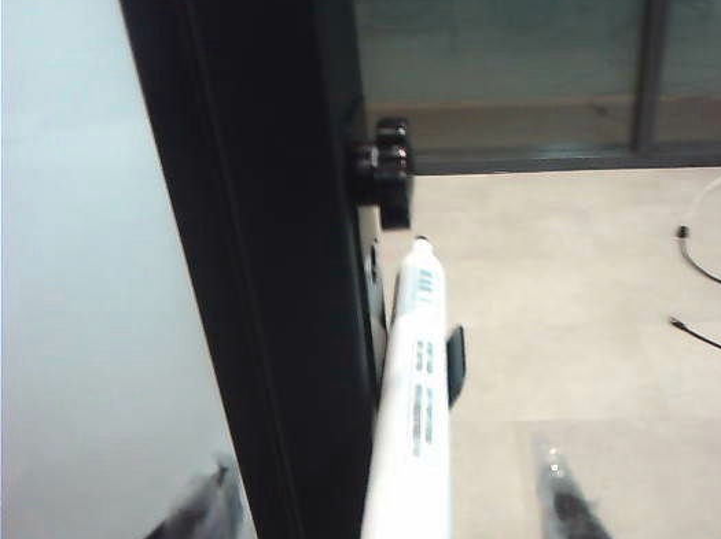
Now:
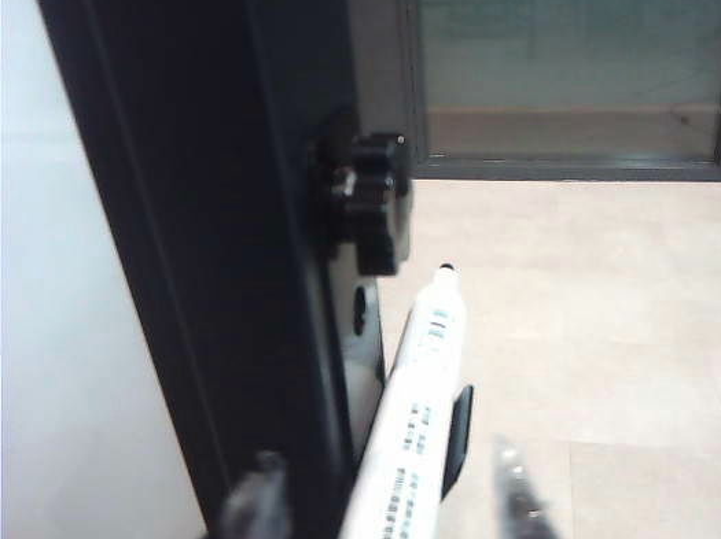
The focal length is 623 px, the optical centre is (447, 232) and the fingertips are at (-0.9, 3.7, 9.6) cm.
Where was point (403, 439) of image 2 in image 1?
[415, 363]
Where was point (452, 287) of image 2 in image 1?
[430, 253]
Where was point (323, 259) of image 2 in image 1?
[355, 217]
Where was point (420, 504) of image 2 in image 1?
[436, 408]
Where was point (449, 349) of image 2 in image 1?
[437, 300]
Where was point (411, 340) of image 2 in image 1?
[406, 293]
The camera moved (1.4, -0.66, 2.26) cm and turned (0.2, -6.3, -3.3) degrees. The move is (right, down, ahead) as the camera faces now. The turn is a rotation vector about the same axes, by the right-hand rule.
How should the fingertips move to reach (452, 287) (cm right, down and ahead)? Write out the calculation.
Match in image 1: (430, 253)
Lens distortion: small
Without the rotation = (430, 253) rotated by (-0.2, 6.3, 3.3) degrees = (497, 256)
Shift in x = 497 − 452 = 45 px
Pixels from centre = 497 − 447 = 50 px
Depth = (focal length × move right − pixels from centre × move ahead) ÷ shift = (623 × 1.4 − 50 × 2.26) ÷ 45 = (872.2 − 113) ÷ 45 = 759.2 ÷ 45 = 16.9 cm
Right of the camera = (x − centre x) × depth ÷ focal length = (452 − 447) × 16.9 ÷ 623 = 0.1 cm
Down from the camera = (y − centre y) × depth ÷ focal length = (287 − 232) × 16.9 ÷ 623 = 1.5 cm
From the fingertips = (right, down, depth) − fingertips = (0.1, 1.5, 16.9) − (-0.9, 3.7, 9.6) = (1.0, -2.2, 7.3) cm
Between the fingers? no
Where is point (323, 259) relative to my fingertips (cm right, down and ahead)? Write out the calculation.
Match in image 1: (355, 217)
Lens distortion: small
Without the rotation = (355, 217) rotated by (-0.2, 6.3, 3.3) degrees = (425, 216)
Shift in x = 425 − 323 = 102 px
Pixels from centre = 425 − 447 = -22 px
Depth = (focal length × move right − pixels from centre × move ahead) ÷ shift = (623 × 1.4 − (-22) × 2.26) ÷ 102 = (872.2 − (-49.72)) ÷ 102 = 921.92 ÷ 102 = 9.0 cm
Right of the camera = (x − centre x) × depth ÷ focal length = (323 − 447) × 9.0 ÷ 623 = -1.8 cm
Down from the camera = (y − centre y) × depth ÷ focal length = (259 − 232) × 9.0 ÷ 623 = 0.4 cm
From the fingertips = (right, down, depth) − fingertips = (-1.8, 0.4, 9.0) − (-0.9, 3.7, 9.6) = (-0.9, -3.3, -0.6) cm
Between the fingers? no
